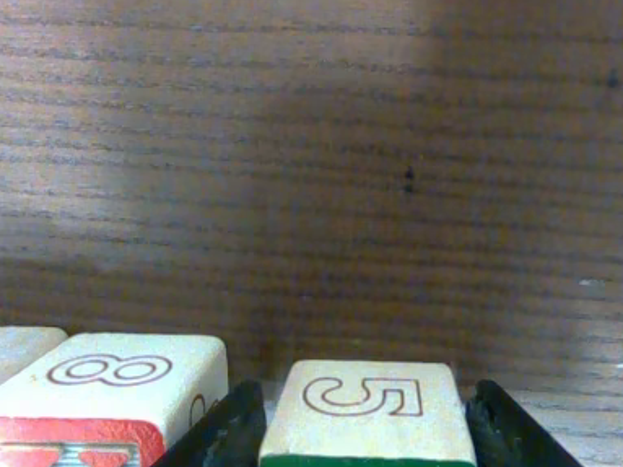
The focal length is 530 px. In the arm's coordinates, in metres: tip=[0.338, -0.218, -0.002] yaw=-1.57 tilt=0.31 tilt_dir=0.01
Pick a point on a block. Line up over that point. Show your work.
Block: pixel (366, 449)
Spot straight below the gripper: (356, 411)
Error right in the picture ≈ 0.002 m
Error up in the picture ≈ 0.008 m (measured in the arm's xy plane; from this camera angle, the point appears below the landing spot)
Picture right, in the arm's axes = (cos(yaw), sin(yaw)) = (cos(-1.57), sin(-1.57)) = (0.001, -1.000)
Picture up, in the arm's axes = (-sin(yaw), cos(yaw)) = (1.000, 0.001)
Move = error right · picture right + error up · picture up = 0.002 · (0.001, -1.000) + 0.008 · (1.000, 0.001) = (0.008, -0.002) m
New position = tip + move = (0.338, -0.218) + (0.008, -0.002) = (0.346, -0.220) m
Distance to move = √(0.008² + (-0.002)²) = 0.008 m
Lined up before moving (within 0.02 m)? 0.008 < 0.02, so yes
